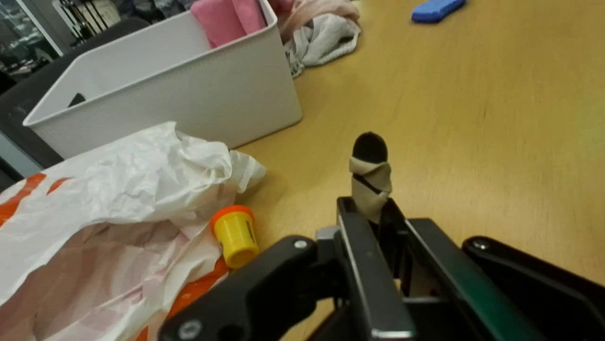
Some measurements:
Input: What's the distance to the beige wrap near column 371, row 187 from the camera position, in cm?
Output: 15 cm.
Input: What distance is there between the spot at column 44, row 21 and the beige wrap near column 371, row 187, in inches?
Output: 218 in.
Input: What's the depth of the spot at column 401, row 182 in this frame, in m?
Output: 0.41 m.
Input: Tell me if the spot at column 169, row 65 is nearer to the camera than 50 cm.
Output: No.
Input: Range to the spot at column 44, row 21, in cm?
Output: 425 cm.
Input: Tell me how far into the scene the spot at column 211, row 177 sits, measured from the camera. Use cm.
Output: 39 cm.
